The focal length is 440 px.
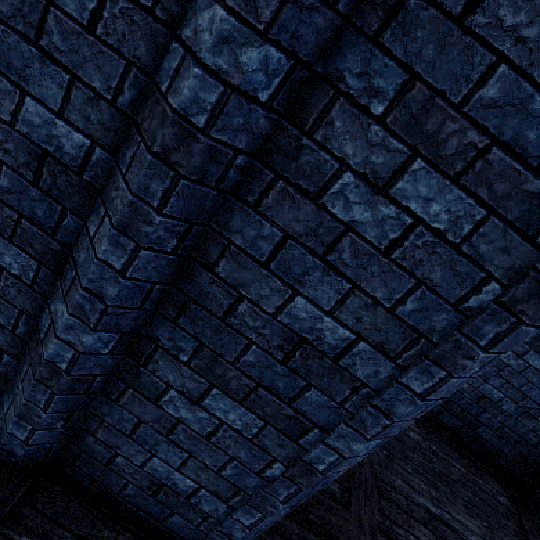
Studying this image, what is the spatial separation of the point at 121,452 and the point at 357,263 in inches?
77.1

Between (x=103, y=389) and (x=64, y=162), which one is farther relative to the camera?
(x=103, y=389)

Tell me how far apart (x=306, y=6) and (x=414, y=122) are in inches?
21.9

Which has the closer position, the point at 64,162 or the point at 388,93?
the point at 388,93

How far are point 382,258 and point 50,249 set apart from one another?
5.38 ft

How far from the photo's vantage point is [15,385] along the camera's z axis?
2.55 m

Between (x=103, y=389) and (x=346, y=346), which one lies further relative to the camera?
(x=103, y=389)

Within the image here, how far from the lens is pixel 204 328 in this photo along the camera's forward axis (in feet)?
7.35

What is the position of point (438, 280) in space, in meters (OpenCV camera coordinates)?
(0.70, 0.05, 1.94)

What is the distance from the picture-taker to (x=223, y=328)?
7.28 ft

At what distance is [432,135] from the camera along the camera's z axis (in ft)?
5.70

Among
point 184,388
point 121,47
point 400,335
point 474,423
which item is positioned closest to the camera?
point 121,47

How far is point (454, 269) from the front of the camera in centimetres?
191

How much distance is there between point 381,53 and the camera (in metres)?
1.67

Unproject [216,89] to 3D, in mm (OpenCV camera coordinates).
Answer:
(-198, -637, 1626)

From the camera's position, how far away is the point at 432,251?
1.90m

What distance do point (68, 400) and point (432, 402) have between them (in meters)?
2.01

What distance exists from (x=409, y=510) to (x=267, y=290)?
4181 millimetres

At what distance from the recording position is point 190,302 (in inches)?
86.4

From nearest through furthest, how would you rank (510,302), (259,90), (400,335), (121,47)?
(259,90) → (121,47) → (510,302) → (400,335)

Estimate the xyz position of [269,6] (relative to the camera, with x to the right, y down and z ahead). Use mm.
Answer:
(-11, -840, 1504)

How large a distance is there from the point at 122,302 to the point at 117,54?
3.49ft

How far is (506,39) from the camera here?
62.9 inches
